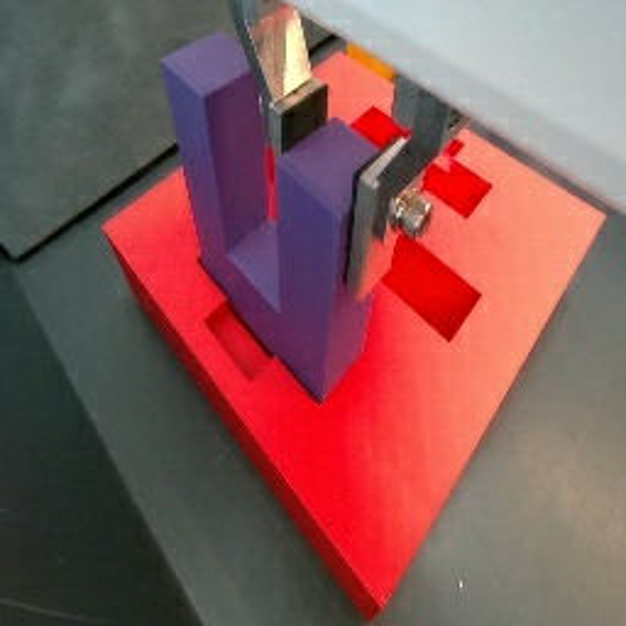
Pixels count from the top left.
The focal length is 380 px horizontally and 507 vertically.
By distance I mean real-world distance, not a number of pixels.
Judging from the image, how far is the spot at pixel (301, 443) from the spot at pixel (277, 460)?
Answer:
1.3 cm
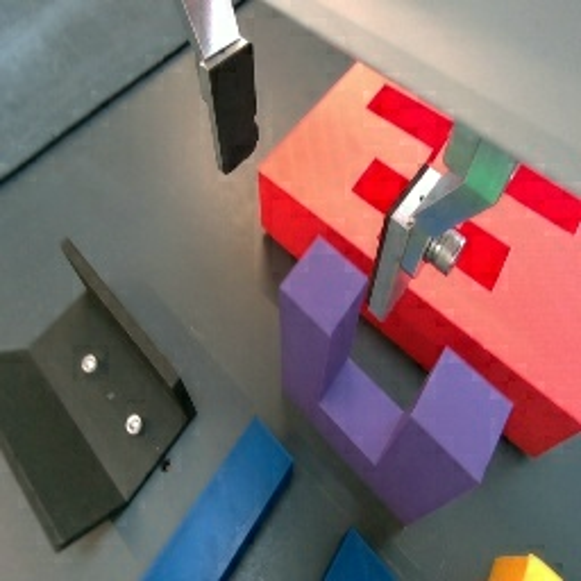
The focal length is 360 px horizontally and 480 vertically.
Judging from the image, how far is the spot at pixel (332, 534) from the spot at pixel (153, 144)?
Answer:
30.9 cm
